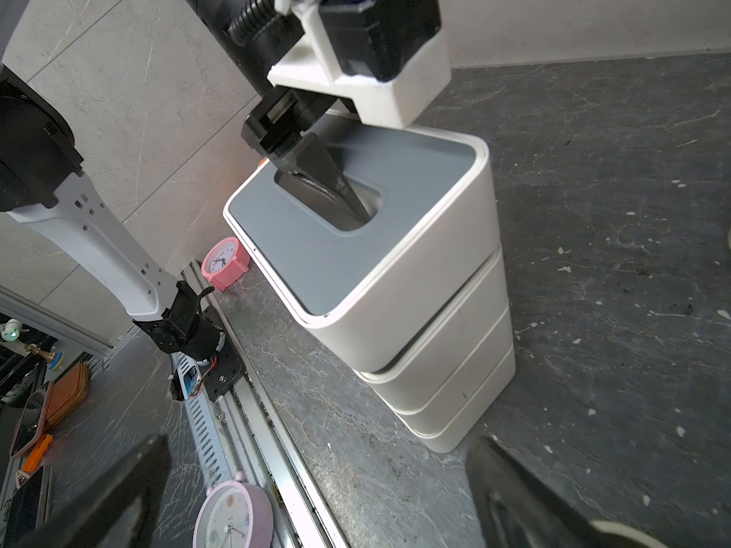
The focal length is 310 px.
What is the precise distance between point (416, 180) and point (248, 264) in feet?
1.76

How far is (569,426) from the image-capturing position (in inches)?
11.62

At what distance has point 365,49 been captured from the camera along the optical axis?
95 millimetres

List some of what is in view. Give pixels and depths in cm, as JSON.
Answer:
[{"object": "grey-lidded box", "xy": [316, 256], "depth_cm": 17.3}]

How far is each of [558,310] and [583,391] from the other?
7.7 cm

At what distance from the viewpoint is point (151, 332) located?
16.17 inches

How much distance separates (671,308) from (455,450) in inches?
8.96

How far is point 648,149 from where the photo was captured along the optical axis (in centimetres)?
41.7

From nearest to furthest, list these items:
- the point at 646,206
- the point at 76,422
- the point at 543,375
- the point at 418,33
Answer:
the point at 418,33
the point at 543,375
the point at 646,206
the point at 76,422

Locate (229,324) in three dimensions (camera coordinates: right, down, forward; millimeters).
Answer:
(-260, 90, 550)

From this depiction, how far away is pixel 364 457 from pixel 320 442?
0.06 m

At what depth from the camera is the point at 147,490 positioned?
0.07m

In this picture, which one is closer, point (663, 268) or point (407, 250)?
point (407, 250)

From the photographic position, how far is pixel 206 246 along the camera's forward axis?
76.0cm

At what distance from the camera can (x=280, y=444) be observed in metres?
0.39

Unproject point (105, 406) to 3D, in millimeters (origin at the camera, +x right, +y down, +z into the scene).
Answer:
(-538, 256, 563)

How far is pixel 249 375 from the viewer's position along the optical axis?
18.37 inches

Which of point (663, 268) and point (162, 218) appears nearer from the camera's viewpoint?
point (663, 268)
